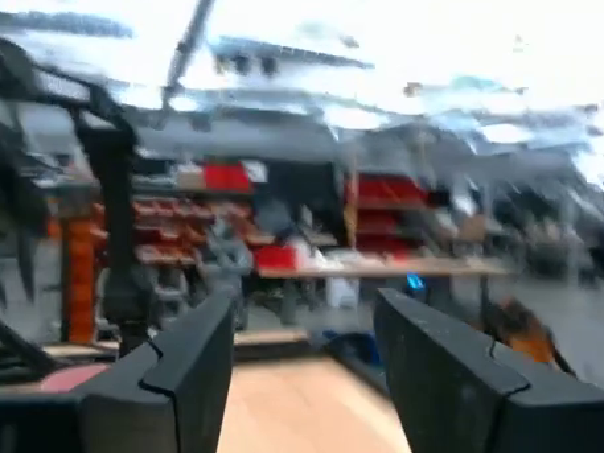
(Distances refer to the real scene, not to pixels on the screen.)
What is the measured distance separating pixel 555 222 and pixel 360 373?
464.1 centimetres

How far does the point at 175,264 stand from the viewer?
7.571 feet

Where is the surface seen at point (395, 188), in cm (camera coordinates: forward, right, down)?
(409.3, 86.1, -35.6)

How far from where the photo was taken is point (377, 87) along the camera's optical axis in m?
4.377

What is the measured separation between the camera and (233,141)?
4.380m

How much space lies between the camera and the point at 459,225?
12.326 ft

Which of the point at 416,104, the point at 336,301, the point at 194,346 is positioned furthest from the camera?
the point at 416,104

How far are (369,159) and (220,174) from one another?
2.525 meters

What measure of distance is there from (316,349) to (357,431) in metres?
0.276

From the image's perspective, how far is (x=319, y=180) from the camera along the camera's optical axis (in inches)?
177.25

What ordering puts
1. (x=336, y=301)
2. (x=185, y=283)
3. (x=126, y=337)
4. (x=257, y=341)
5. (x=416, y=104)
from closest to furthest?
(x=126, y=337) → (x=257, y=341) → (x=185, y=283) → (x=336, y=301) → (x=416, y=104)

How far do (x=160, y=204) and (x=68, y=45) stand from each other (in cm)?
223.3

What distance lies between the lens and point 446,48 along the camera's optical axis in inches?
163.37

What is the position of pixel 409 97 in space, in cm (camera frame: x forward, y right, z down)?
(443.5, 106.3, -130.3)

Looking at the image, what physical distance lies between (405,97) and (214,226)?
290.6 centimetres

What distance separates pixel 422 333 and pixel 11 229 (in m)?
0.368

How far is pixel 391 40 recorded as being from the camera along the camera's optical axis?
406.9cm

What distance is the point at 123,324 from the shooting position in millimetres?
661

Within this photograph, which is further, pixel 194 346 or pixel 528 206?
pixel 528 206

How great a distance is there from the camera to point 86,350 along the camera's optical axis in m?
0.724

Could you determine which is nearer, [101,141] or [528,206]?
[101,141]

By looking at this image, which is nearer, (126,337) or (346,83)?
(126,337)

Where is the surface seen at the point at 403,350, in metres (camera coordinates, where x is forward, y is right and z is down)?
(0.090, 0.021, 0.026)
